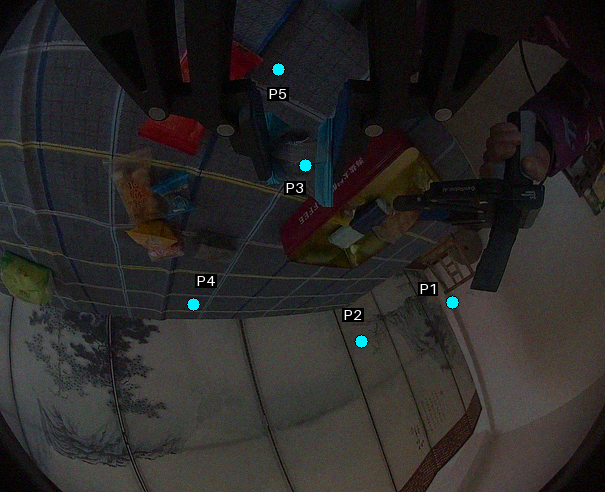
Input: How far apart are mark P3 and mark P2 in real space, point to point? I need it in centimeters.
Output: 122
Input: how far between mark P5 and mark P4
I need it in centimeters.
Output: 52
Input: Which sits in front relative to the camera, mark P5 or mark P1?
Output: mark P5
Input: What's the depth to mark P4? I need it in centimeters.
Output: 51
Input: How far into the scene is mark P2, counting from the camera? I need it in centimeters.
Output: 112
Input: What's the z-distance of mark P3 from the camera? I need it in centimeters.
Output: 11
